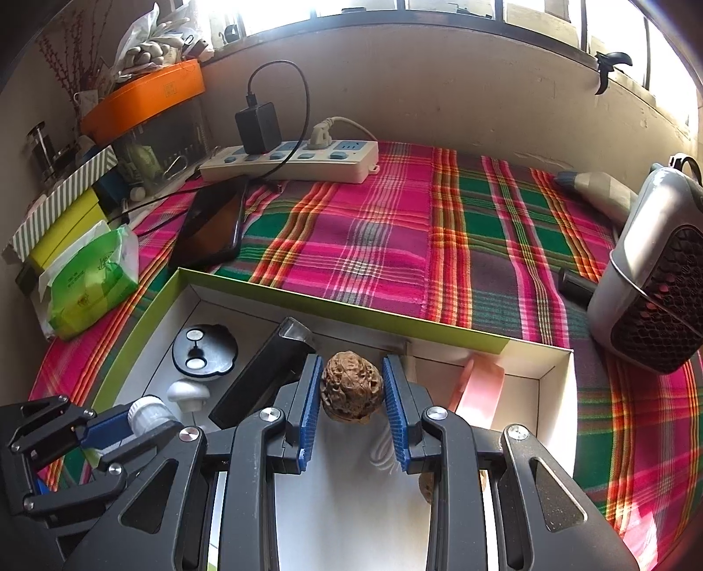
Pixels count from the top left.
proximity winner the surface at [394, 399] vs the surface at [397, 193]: the surface at [394, 399]
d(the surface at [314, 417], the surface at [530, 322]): 5.8 inches
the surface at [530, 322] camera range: 5.9 inches
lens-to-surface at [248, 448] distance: 2.5 inches
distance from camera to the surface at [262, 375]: 4.7 inches
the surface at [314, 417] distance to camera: 3.7 inches
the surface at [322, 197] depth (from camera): 10.2 inches
